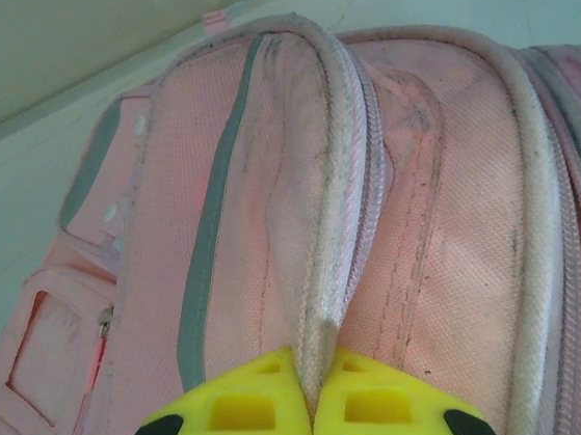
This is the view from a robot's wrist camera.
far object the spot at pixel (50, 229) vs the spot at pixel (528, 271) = The spot at pixel (50, 229)
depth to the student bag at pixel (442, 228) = 8.9 cm
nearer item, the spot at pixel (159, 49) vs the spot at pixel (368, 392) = The spot at pixel (368, 392)
